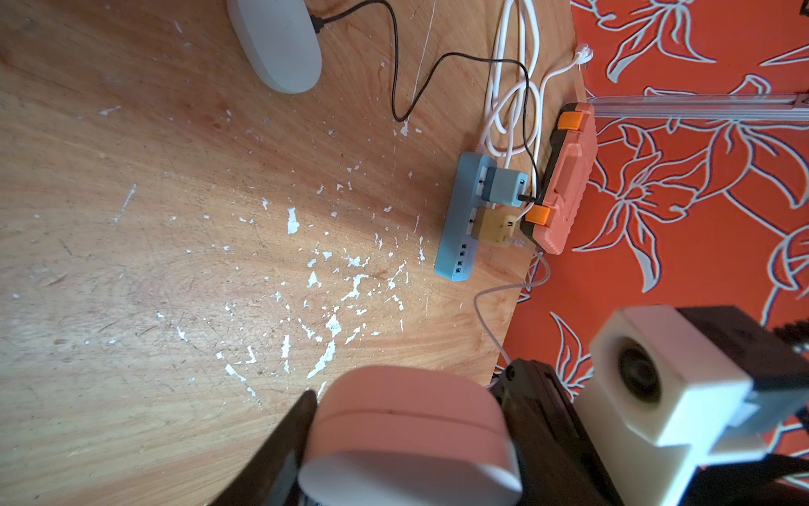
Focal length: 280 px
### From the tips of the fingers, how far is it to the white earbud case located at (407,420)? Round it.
3 cm.

